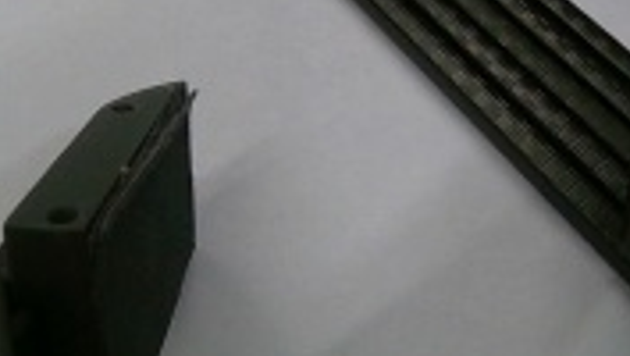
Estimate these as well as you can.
The estimated depth of the point at <76, 5> from the camera is 12.6 centimetres.
Measured from the camera, the point at <368, 58> is 12.4 centimetres away.
The depth of the point at <500, 179> is 11.6 centimetres.
The vector from the point at <76, 5> to the point at <500, 179> has a length of 7.3 centimetres.
In this image, the depth of the point at <485, 258> is roughly 11.1 centimetres.
